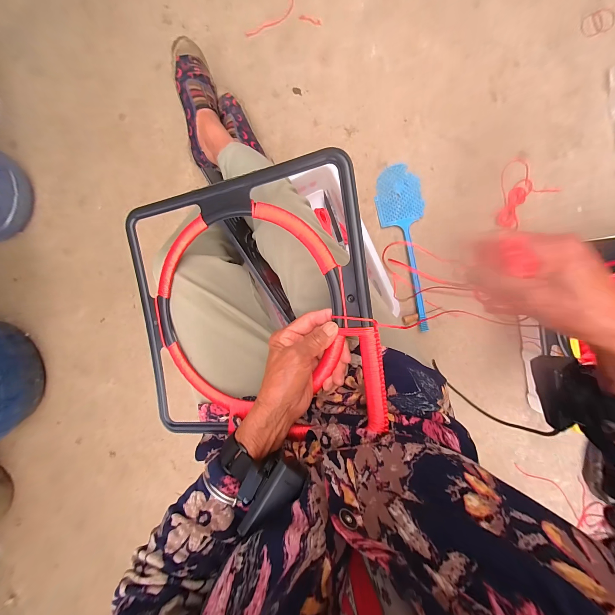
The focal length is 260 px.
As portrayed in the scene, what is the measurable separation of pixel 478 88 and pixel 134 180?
36.41 inches

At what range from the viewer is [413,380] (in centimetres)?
34.2

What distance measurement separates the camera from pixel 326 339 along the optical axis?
0.289m

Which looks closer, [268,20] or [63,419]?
[268,20]

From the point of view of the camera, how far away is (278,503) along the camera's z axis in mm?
236

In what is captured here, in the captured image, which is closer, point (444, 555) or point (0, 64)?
point (444, 555)

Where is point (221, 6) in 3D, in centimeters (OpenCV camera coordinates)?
(-22.6, -79.6, 69.8)

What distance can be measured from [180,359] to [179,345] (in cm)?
2.1

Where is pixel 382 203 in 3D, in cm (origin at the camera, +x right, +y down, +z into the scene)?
(19.6, -27.1, 68.9)

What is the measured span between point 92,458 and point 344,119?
1.249 metres

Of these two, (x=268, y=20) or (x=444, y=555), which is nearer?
(x=444, y=555)

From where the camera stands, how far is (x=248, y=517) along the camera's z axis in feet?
0.778

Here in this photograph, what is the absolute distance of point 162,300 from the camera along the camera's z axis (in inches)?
14.80

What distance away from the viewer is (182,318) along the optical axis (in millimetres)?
374

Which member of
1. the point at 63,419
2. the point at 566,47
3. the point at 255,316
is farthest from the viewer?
the point at 63,419

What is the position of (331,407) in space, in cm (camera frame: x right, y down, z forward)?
(3.1, 12.7, 33.8)

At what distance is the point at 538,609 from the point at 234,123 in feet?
2.691

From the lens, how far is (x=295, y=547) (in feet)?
0.617

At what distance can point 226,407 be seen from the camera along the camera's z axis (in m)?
0.360

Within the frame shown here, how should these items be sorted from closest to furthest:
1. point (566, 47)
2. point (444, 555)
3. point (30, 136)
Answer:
point (444, 555)
point (566, 47)
point (30, 136)

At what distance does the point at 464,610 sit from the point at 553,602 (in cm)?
5.1

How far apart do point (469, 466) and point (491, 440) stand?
0.653m

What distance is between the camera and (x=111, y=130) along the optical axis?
2.358 feet
